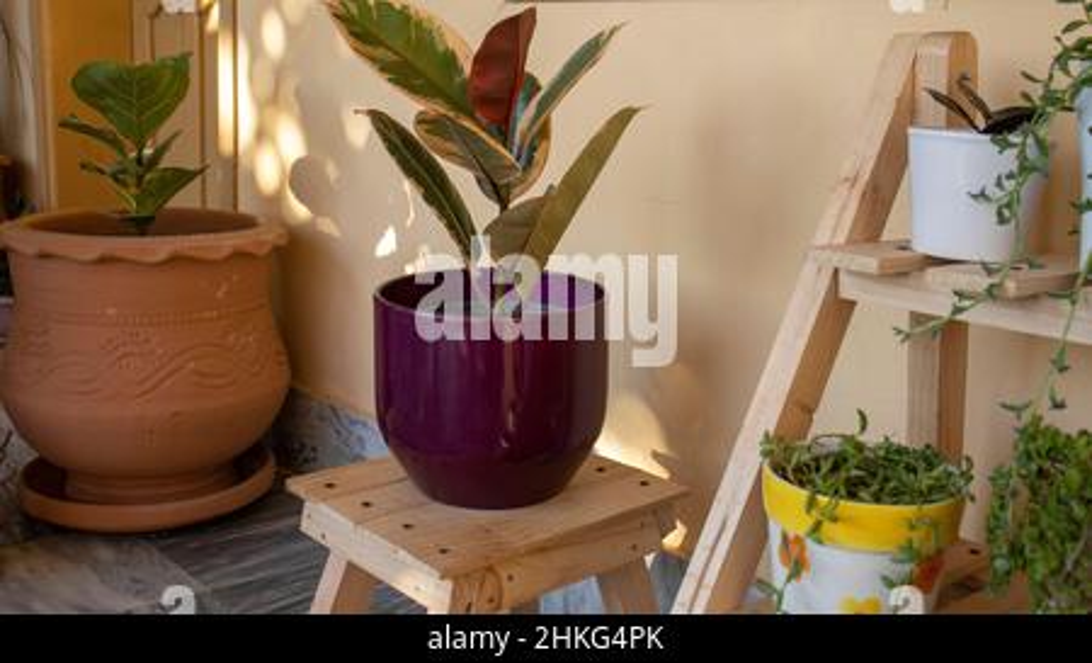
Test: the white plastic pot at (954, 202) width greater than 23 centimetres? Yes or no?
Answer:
no
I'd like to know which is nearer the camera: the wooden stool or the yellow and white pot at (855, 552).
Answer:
the yellow and white pot
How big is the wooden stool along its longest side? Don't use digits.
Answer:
thirty-three centimetres
